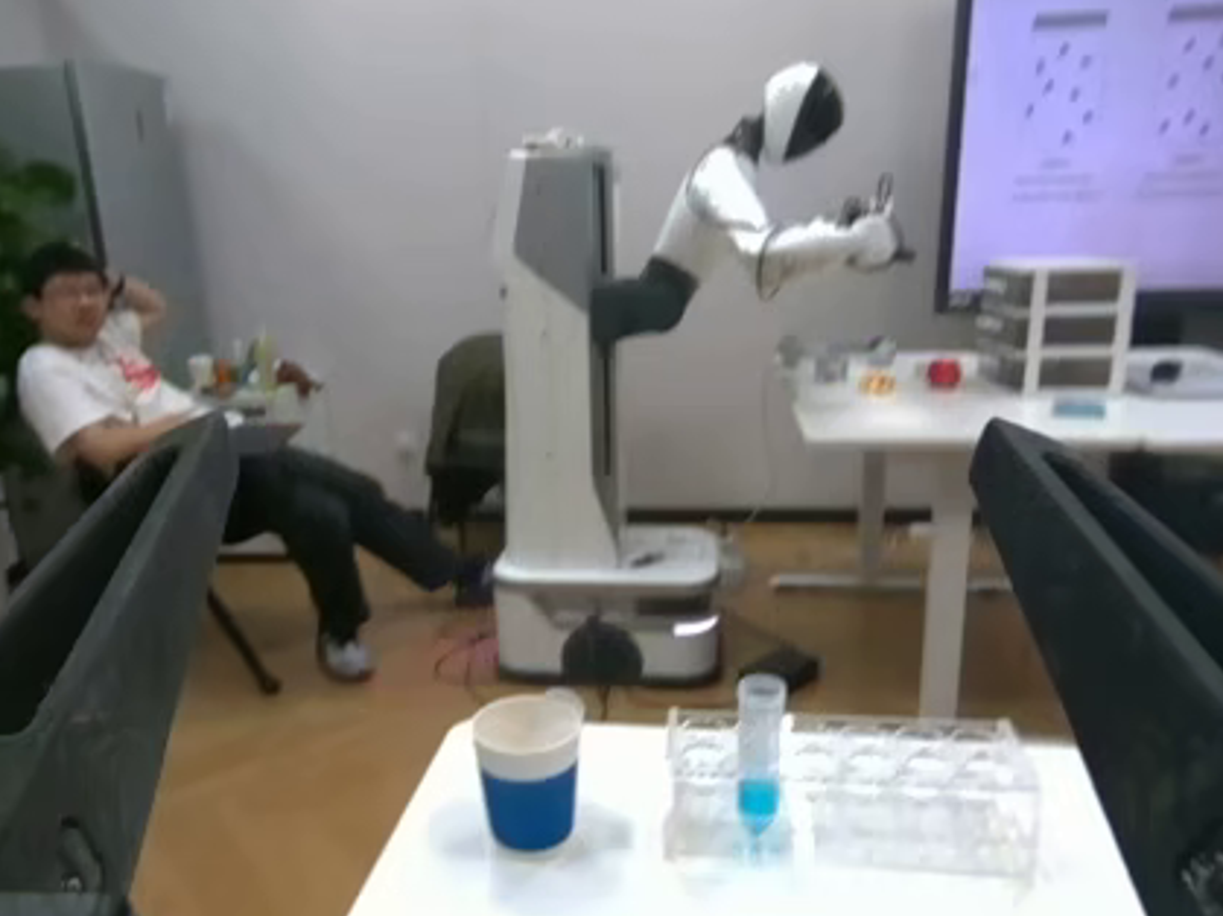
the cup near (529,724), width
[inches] ~2.6 in
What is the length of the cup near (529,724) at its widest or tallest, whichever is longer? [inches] ~4.1 in
